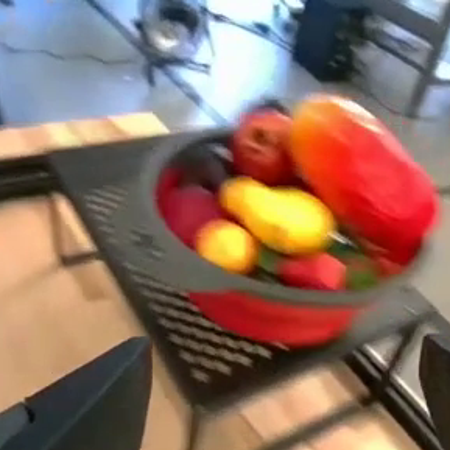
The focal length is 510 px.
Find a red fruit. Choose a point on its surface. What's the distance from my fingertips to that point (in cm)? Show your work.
Where the fingertips would meet: pixel (298, 363), depth ≈ 10.9 cm
Red fruit: pixel (316, 271), depth ≈ 28.0 cm
Ahead = object depth - fingertip depth = 28.0 - 10.9 = 17.1 cm
Right of the fingertips ≈ 2.7 cm
Down from the fingertips ≈ -2.1 cm
Total distance = √(ahead² + right² + down²) = √(17.1² + 2.7² + (-2.1)²) = 17.4 cm
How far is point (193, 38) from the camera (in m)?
3.11
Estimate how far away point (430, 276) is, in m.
2.07
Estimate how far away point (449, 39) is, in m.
2.97
